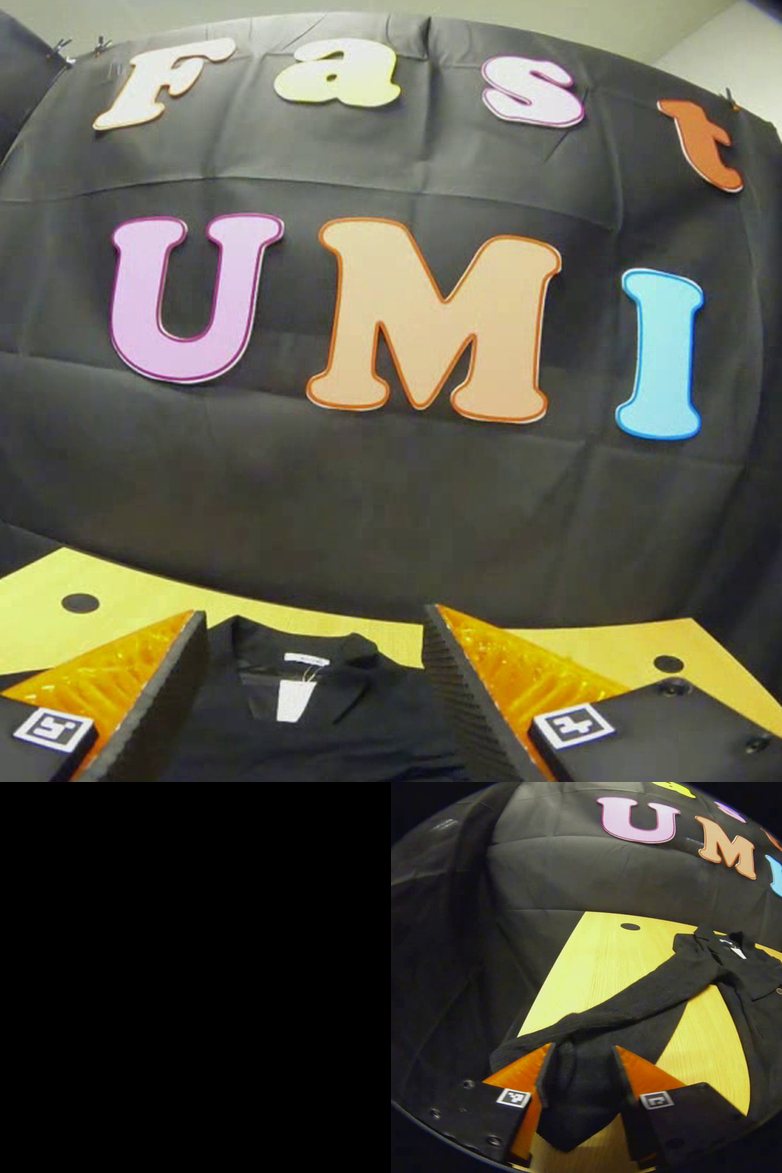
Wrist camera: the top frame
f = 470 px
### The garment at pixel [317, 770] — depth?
260 millimetres or so.

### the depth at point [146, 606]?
The depth is 513 millimetres.

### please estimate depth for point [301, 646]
487 millimetres from the camera.

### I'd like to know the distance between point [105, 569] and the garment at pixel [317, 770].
It comes to 523 millimetres.

